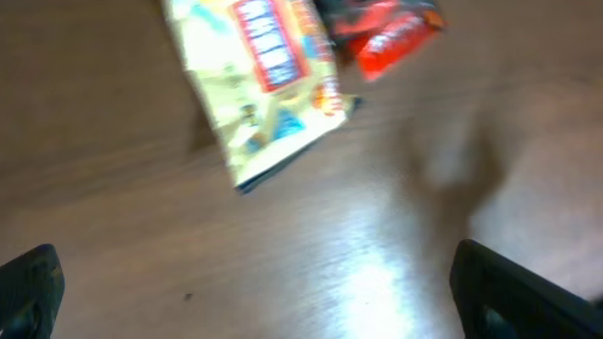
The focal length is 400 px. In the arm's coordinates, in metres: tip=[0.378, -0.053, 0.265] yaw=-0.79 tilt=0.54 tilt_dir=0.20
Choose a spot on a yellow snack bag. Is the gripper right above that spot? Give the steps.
Yellow snack bag: at (243, 21)
Where the gripper would land: (162, 157)
Gap right in the picture ≈ 0.065 m
Gap up in the picture ≈ 0.119 m
Picture right, in the arm's axes = (cos(yaw), sin(yaw)) = (cos(-0.79), sin(-0.79)) = (0.704, -0.710)
Picture up, in the arm's axes = (-sin(yaw), cos(yaw)) = (0.710, 0.704)
Move = gap right × picture right + gap up × picture up = 0.065 × (0.704, -0.710) + 0.119 × (0.710, 0.704) = (0.130, 0.038) m
Target = tip + move = (0.378, -0.053) + (0.130, 0.038) = (0.508, -0.015) m
Length of the move = √(0.130² + 0.038²) = 0.135 m
Lined up (within 0.02 m)? 0.135 ≥ 0.02, so no
